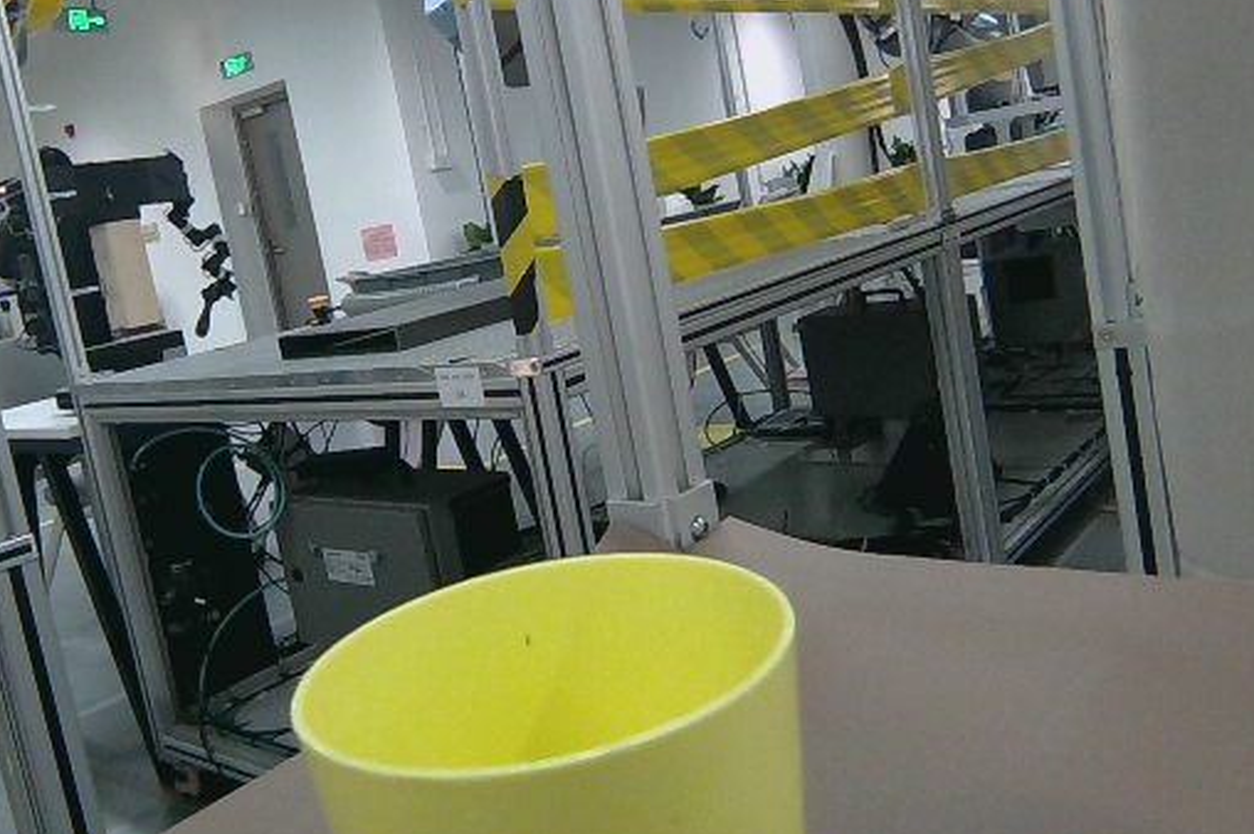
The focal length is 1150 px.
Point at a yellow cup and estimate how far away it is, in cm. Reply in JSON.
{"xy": [566, 734], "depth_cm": 19.3}
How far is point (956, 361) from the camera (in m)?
2.209
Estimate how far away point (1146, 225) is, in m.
0.880
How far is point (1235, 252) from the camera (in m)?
0.841
